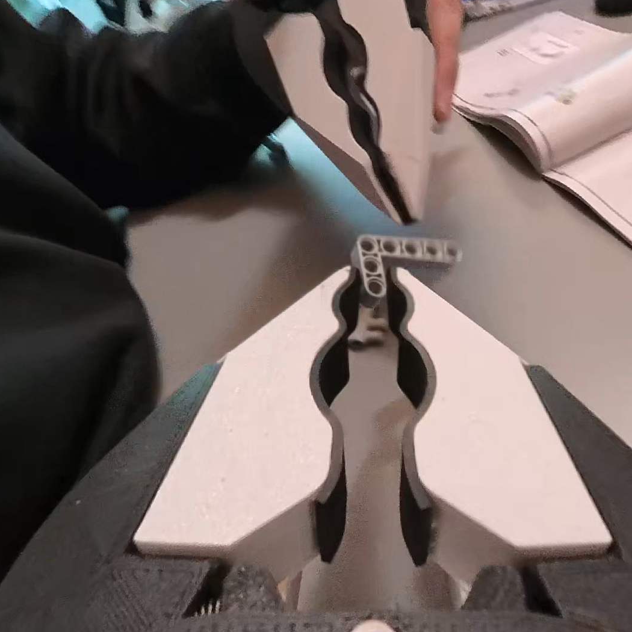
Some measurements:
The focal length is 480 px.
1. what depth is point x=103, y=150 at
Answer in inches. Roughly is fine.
14 in
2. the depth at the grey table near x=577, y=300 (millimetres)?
197 mm
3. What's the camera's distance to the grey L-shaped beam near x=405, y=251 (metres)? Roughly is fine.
0.15 m
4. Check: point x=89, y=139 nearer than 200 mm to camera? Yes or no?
no
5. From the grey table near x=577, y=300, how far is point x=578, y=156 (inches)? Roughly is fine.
4 in
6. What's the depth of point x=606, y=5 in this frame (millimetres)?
344 mm
